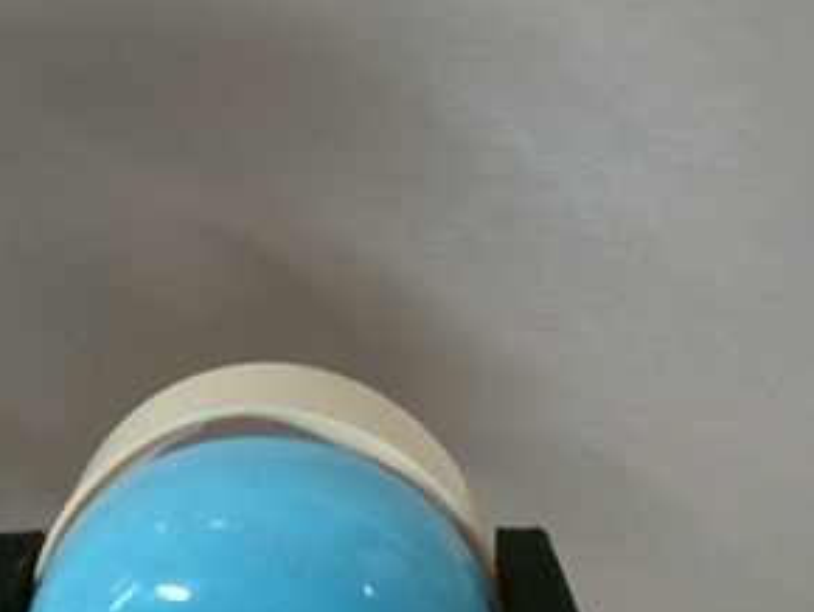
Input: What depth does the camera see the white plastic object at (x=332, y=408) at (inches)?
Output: 6 inches
